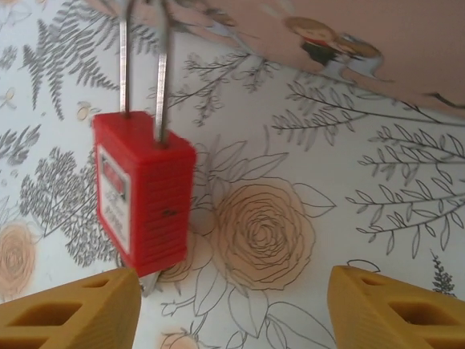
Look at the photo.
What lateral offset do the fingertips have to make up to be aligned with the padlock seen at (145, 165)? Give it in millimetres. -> 25 mm to the left
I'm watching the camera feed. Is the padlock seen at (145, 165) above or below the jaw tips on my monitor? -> above
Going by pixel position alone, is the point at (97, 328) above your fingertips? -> no
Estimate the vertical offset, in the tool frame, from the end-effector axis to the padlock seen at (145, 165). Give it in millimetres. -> 34 mm up
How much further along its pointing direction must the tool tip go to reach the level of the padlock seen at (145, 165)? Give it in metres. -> 0.011 m
